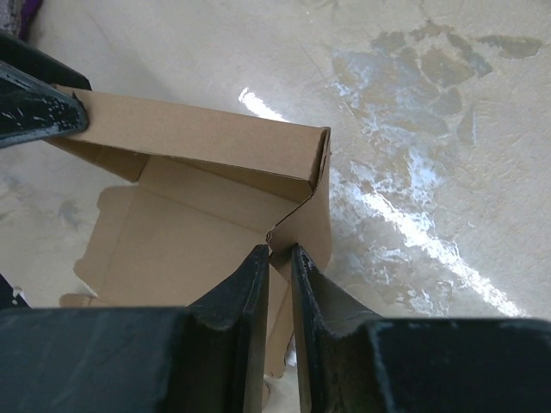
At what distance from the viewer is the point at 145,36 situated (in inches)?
9.48

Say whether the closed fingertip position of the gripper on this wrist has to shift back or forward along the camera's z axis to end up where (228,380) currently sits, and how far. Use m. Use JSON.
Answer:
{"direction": "back", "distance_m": 0.092}

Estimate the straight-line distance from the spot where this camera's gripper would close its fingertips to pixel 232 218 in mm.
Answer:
74

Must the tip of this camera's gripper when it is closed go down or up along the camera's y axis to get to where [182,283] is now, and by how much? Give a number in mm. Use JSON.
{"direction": "down", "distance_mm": 28}

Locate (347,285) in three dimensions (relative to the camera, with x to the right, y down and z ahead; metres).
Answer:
(0.038, 0.043, 0.198)

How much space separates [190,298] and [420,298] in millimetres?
139

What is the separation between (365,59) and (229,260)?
150 mm

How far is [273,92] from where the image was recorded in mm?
218

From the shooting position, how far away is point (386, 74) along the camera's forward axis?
204 mm

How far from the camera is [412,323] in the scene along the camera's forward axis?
0.108 ft

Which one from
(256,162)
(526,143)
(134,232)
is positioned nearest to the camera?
(256,162)

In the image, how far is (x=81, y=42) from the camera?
0.25m

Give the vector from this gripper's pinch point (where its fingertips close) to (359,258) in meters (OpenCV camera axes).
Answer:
(0.046, 0.009, 0.049)

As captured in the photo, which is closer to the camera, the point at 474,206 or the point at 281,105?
the point at 474,206

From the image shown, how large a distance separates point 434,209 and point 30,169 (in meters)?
0.28

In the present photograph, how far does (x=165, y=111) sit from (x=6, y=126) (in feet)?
0.21

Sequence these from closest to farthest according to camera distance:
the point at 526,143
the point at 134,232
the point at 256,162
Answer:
1. the point at 256,162
2. the point at 526,143
3. the point at 134,232

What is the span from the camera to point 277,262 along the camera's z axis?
0.459ft

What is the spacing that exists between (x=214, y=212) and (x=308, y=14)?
0.14 m

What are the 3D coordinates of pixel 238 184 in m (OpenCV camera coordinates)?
(-0.028, -0.017, 0.216)

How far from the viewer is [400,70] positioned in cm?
20.3

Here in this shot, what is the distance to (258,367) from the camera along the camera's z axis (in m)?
0.09

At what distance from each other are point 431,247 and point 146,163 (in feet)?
0.62

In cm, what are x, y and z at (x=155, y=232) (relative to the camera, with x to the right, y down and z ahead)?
(-8.5, 1.4, 22.5)

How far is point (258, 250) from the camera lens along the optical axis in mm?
134

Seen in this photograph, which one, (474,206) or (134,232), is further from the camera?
(134,232)

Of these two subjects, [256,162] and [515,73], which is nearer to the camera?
[256,162]
